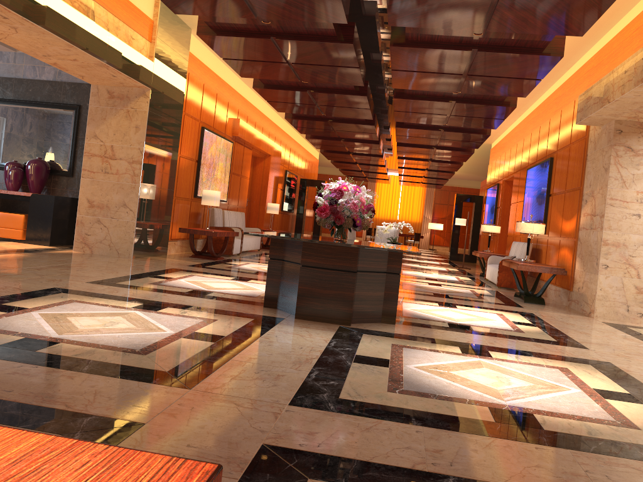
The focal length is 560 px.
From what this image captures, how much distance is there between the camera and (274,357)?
3630 mm

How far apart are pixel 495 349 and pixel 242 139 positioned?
400 inches

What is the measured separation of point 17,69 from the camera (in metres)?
10.4

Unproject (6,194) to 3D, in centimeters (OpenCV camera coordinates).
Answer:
(-566, -43, 1001)

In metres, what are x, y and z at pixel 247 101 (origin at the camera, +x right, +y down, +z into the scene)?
(-1.90, -3.03, 14.37)

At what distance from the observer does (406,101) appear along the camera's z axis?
1021 centimetres

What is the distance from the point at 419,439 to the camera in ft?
8.11

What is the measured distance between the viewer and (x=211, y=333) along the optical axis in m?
4.13

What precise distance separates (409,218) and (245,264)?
23.2 metres

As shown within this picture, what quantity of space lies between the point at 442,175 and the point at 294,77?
14.0m

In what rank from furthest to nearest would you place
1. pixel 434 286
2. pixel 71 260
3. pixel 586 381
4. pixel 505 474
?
pixel 434 286 → pixel 71 260 → pixel 586 381 → pixel 505 474

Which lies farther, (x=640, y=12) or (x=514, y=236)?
(x=514, y=236)

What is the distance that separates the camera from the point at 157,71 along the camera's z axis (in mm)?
9082

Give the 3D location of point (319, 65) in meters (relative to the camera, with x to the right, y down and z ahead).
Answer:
(-0.02, -2.34, 8.50)

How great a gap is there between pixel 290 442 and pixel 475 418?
1.07m

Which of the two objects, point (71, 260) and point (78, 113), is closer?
point (71, 260)

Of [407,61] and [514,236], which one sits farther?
[514,236]

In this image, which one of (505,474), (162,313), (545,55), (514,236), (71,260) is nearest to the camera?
(505,474)

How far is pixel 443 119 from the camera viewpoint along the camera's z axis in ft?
37.7

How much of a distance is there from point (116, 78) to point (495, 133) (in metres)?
12.2

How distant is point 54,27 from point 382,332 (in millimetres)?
5081

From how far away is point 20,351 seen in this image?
3.14 meters

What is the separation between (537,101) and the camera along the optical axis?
1255cm
